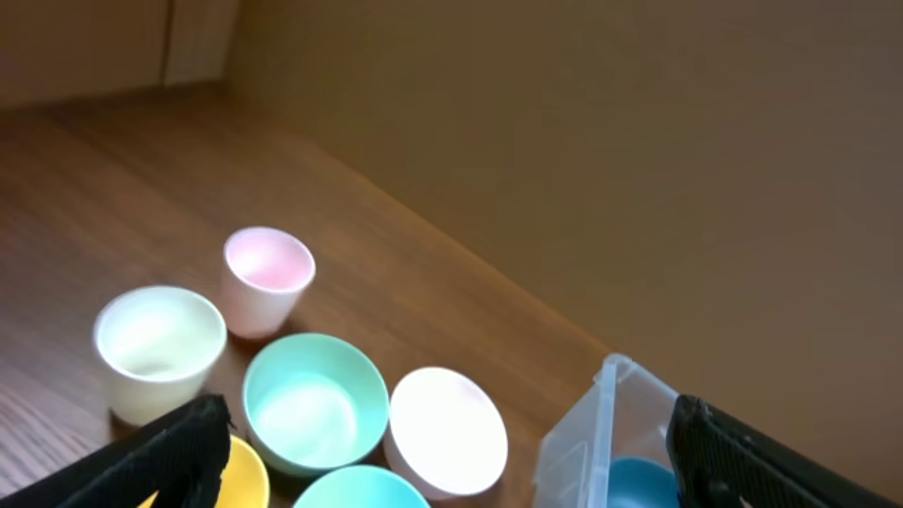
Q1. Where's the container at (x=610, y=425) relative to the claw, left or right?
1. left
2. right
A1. 2

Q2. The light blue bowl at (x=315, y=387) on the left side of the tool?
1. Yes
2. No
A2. 1

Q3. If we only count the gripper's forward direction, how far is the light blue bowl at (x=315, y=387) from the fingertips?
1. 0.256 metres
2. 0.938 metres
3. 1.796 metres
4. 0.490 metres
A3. 1

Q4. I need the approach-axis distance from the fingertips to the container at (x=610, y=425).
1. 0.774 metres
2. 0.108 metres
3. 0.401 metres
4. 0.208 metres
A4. 4

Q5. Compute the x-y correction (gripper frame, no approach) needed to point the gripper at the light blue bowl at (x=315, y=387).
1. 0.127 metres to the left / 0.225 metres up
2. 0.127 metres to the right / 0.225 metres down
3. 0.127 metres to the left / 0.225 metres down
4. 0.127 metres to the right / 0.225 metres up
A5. 3

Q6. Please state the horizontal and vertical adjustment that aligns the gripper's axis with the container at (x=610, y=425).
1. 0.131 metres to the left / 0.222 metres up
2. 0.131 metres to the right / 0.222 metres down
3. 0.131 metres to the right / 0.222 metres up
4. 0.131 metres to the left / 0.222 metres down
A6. 2

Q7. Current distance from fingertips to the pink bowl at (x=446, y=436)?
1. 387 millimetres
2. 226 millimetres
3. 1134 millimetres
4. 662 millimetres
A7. 1

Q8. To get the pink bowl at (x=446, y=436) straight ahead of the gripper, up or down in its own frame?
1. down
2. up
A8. 1

